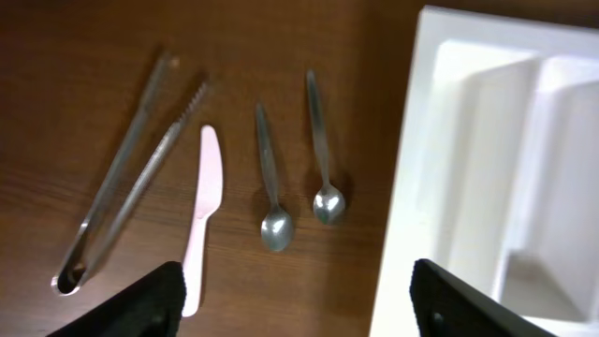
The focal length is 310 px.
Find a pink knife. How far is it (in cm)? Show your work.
Position in the image: (209, 193)
Edge pixels: (190, 315), (215, 134)
Apparent size = √((215 − 190)² + (315 − 134)²) = 183 px
Actual size ≈ 17.1 cm
Depth = focal length × actual size ÷ apparent size = 310 × 17.1 ÷ 183 = 29.0 cm
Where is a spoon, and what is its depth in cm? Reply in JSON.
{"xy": [328, 206], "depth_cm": 27.1}
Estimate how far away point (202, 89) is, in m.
0.265
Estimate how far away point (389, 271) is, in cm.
23.2
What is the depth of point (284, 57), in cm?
26.4
